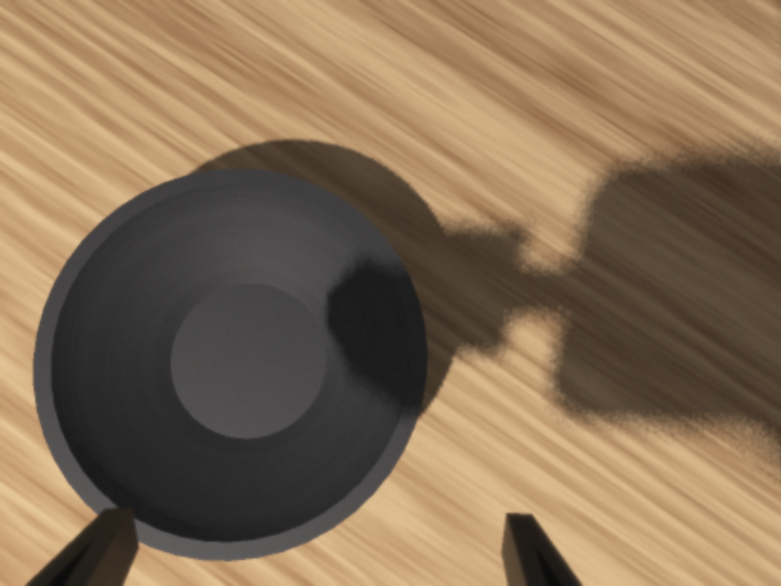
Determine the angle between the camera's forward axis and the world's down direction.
9°
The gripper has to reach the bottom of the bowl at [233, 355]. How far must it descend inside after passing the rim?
24 millimetres
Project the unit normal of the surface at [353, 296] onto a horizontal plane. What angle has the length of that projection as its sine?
41°
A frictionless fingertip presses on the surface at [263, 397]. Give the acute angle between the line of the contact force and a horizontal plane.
90°
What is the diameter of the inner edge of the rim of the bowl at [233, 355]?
98 millimetres
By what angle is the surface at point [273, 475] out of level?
40°
